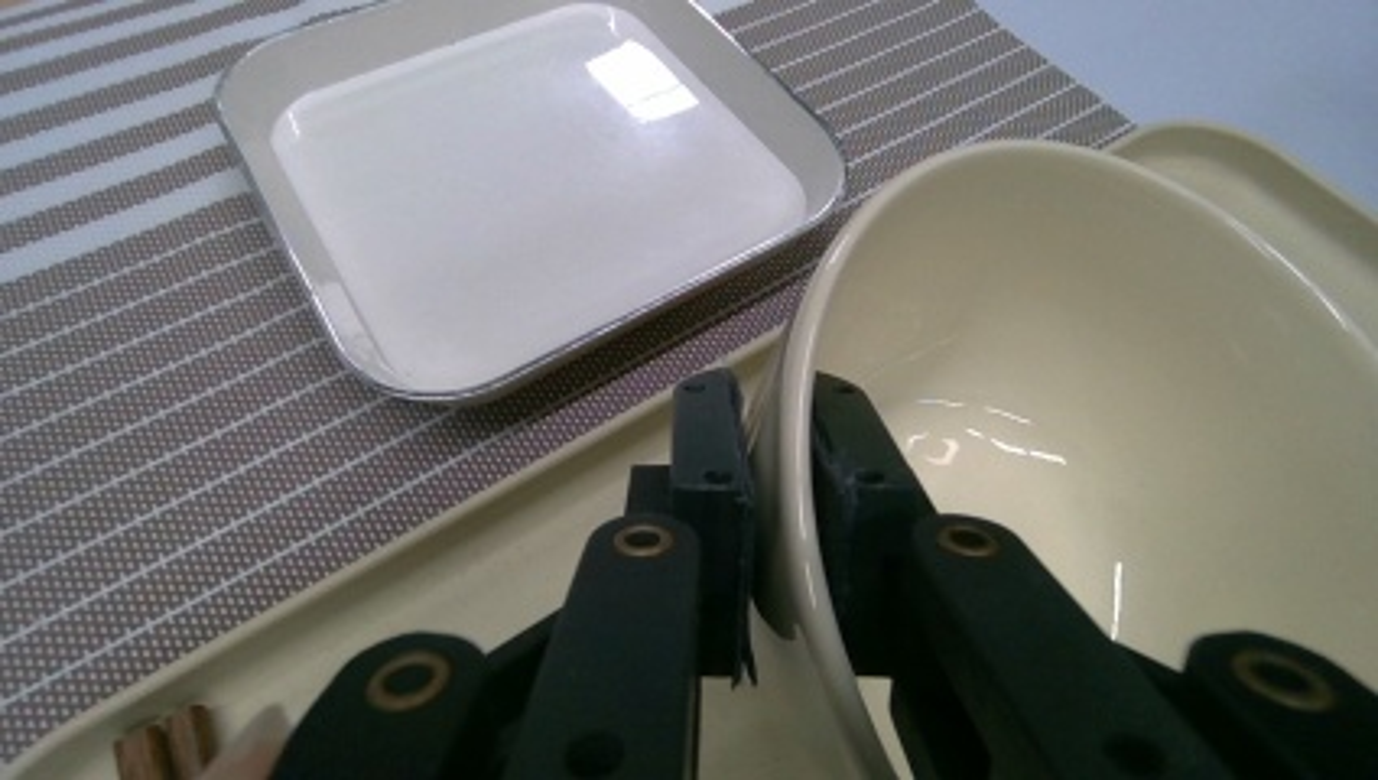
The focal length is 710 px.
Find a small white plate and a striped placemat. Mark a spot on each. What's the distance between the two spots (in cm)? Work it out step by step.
Small white plate: at (528, 160), depth: about 22.2 cm
Striped placemat: at (212, 469), depth: about 16.8 cm
Offset in the image plane: about 11.1 cm
Depth offset = 22.2 - 16.8 = 5.4 cm
Total distance = sqrt(offset in the image plane^2 + depth offset^2) = sqrt(11.1^2 + 5.4^2) = 12.3 cm
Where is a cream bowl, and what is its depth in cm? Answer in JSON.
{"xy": [1113, 365], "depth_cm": 15.1}
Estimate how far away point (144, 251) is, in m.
0.198
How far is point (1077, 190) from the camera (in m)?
0.126
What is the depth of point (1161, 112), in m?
0.256
